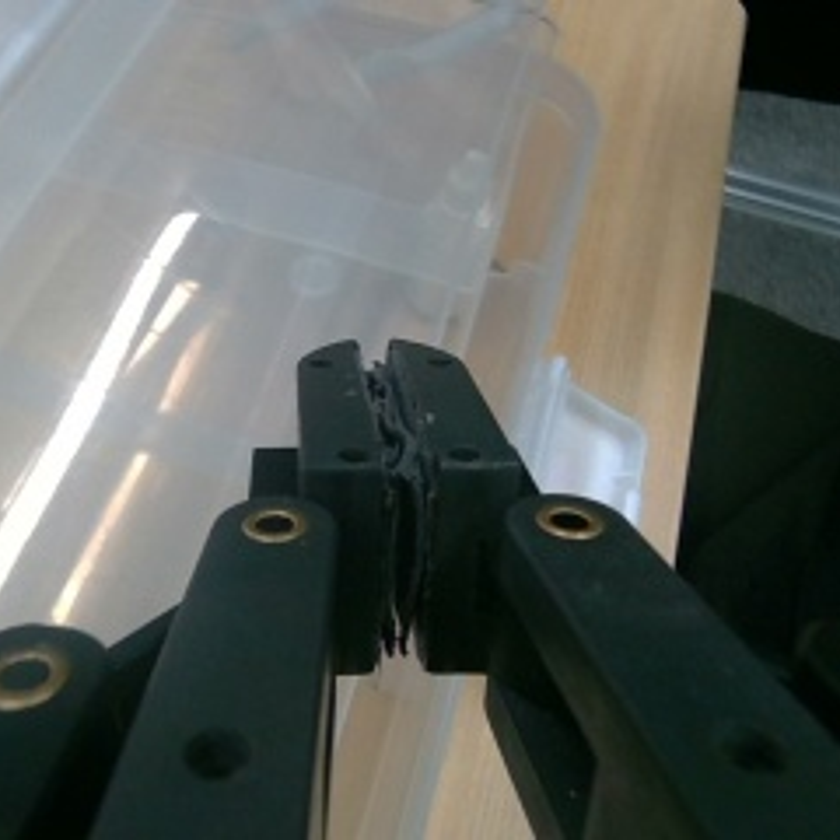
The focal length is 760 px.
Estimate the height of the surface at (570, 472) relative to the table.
Around 2.9 inches.
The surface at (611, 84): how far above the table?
Around 0.0 inches.
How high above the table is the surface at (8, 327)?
Around 0.6 inches.
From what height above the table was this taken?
Around 11.6 inches.
